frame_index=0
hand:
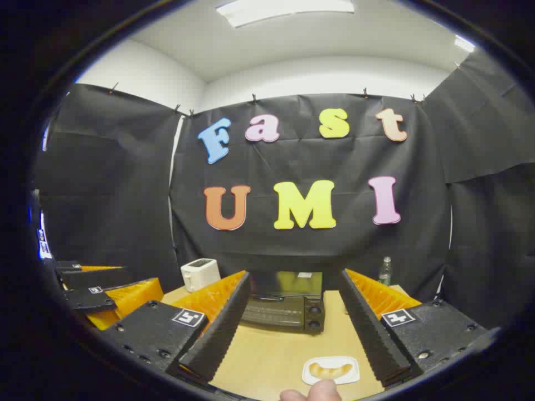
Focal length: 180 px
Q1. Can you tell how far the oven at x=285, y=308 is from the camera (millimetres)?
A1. ~444 mm

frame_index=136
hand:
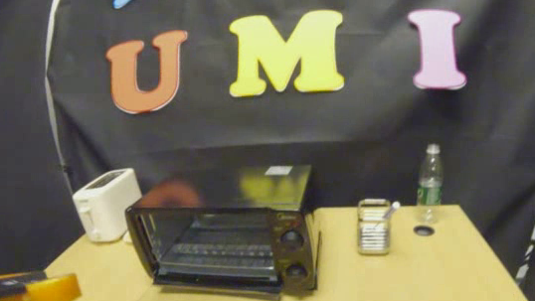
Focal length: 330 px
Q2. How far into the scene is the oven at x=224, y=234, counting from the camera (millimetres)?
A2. ~698 mm

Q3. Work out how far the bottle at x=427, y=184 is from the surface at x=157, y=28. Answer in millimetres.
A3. ~1031 mm

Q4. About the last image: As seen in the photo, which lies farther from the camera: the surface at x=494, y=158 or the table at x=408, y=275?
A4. the surface at x=494, y=158

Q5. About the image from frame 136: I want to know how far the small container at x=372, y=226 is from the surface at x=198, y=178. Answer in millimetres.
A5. ~409 mm

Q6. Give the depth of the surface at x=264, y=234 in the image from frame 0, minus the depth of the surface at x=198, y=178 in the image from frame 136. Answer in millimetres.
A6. 317 mm

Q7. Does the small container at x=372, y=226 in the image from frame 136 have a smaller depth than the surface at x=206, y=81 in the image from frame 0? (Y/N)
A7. Y

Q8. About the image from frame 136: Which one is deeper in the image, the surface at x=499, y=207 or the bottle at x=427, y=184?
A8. the surface at x=499, y=207

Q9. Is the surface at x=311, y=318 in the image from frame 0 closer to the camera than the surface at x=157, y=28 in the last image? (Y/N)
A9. Y

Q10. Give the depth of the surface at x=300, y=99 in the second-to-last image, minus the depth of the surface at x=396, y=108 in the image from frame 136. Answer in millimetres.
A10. 174 mm

